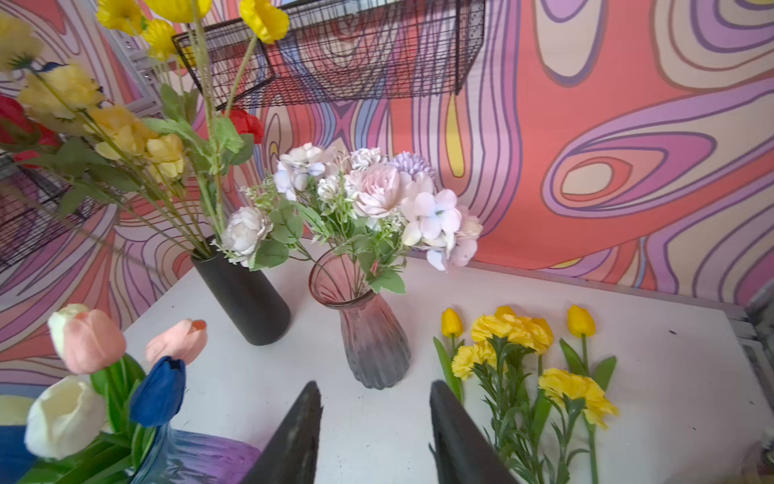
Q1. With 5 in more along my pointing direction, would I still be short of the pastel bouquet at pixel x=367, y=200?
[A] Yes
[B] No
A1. [A] Yes

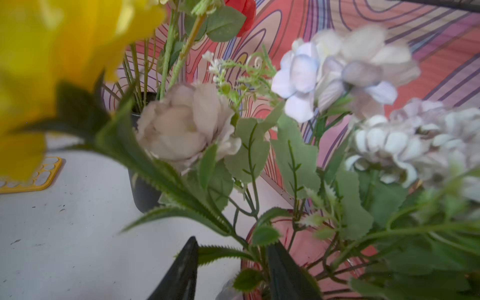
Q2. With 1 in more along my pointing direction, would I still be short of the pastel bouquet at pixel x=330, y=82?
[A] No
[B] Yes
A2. [B] Yes

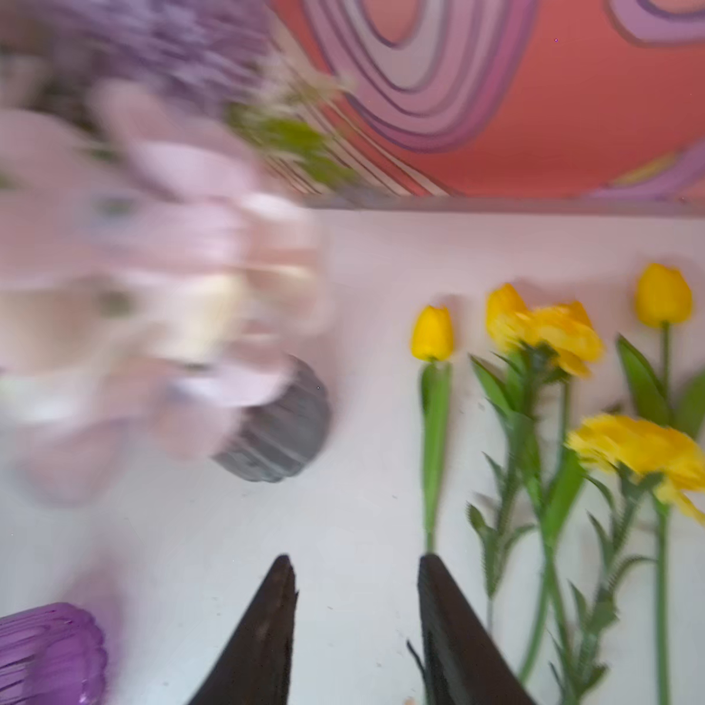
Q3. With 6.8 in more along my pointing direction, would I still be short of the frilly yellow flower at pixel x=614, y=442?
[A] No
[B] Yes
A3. [A] No

